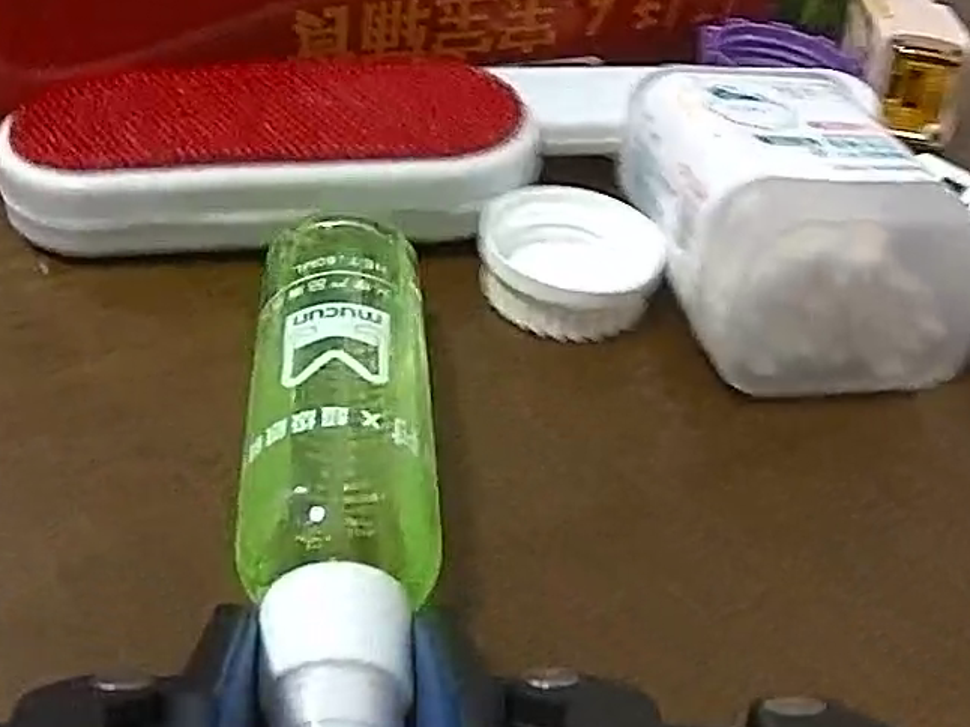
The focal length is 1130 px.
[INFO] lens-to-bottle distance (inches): 6.3
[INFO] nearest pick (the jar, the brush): jar
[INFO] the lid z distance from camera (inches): 9.4
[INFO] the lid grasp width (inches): 1.6
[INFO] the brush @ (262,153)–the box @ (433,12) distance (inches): 3.7
